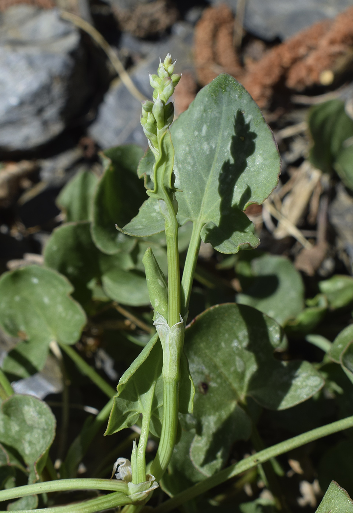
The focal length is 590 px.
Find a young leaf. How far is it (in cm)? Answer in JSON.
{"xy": [219, 166], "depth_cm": 12.3}
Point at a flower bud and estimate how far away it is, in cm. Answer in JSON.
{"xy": [159, 113], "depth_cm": 9.6}
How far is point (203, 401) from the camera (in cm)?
13.6
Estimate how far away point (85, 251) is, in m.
0.173
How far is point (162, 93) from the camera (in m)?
0.097
